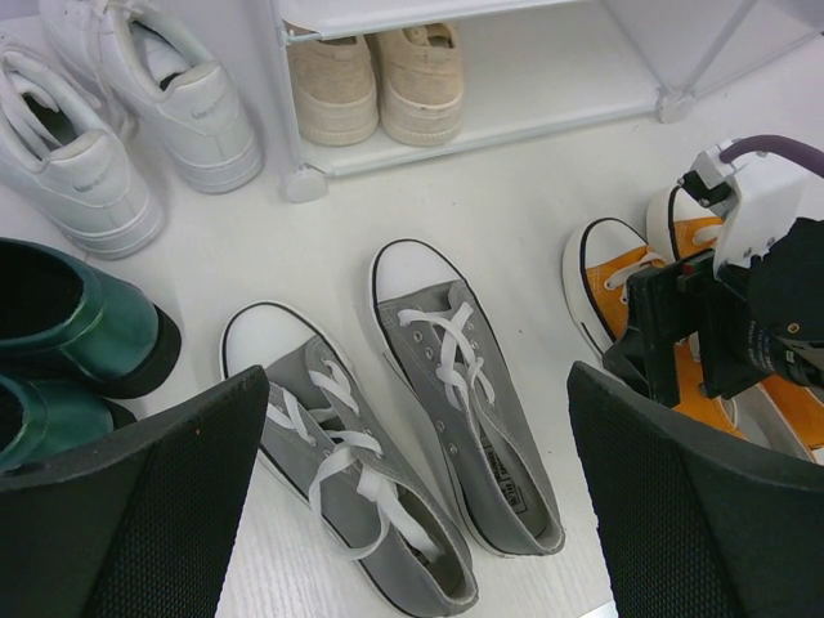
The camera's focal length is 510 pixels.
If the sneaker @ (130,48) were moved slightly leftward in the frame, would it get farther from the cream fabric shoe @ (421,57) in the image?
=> yes
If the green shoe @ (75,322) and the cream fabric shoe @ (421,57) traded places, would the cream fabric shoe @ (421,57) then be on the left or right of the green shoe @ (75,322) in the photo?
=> left
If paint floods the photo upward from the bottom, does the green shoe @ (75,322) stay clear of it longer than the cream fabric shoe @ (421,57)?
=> no
